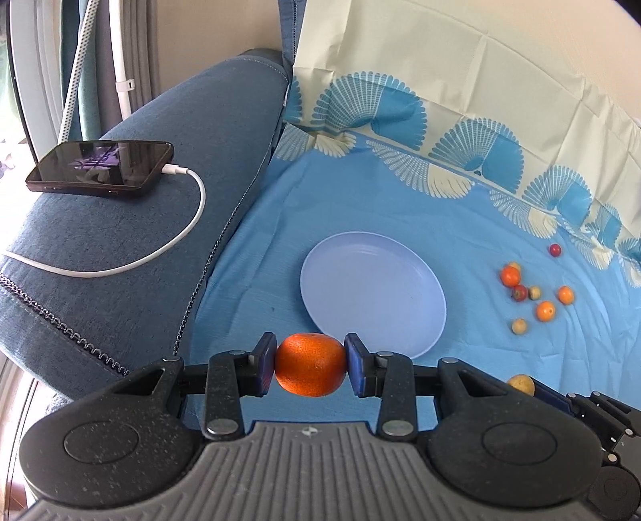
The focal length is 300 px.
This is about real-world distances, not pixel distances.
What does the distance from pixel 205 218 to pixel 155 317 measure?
4.84 inches

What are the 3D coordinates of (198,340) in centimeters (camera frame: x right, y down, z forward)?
(-12.3, 7.9, 30.2)

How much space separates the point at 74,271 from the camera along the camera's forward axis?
157mm

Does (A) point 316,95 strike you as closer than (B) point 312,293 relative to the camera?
No

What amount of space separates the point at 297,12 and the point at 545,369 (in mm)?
814

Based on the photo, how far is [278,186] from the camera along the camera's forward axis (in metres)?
0.456

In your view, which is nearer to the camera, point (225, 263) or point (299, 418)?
point (299, 418)

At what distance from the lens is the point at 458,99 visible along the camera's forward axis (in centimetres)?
51.5

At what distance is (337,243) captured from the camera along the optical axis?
0.402 m

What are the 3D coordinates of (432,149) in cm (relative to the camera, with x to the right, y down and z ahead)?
(27.2, -26.8, 59.9)

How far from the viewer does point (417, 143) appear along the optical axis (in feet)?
1.962

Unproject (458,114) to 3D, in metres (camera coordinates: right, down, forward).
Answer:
(0.320, -0.338, 0.535)

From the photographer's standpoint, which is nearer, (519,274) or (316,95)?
(519,274)

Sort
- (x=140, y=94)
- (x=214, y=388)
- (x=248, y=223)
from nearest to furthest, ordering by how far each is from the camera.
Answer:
1. (x=214, y=388)
2. (x=248, y=223)
3. (x=140, y=94)

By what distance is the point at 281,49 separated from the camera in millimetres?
641

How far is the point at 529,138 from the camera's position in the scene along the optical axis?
53.4 centimetres

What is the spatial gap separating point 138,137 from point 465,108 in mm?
624

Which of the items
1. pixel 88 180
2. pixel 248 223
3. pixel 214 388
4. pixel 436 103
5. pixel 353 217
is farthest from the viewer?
pixel 436 103

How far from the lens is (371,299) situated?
371 mm

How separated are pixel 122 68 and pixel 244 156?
453 mm

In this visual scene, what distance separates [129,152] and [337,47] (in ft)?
1.551

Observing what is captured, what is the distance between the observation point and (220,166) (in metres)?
0.317

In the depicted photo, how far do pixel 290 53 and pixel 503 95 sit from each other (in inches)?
19.19
